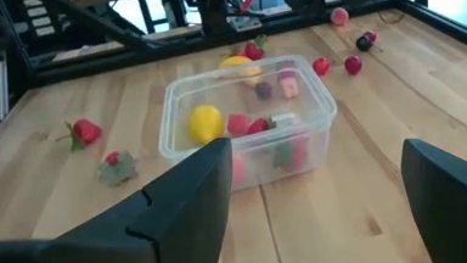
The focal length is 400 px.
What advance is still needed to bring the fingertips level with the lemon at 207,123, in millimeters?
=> approx. 312 millimeters
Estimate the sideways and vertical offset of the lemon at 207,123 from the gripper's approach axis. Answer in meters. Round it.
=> left by 0.11 meters and down by 0.14 meters
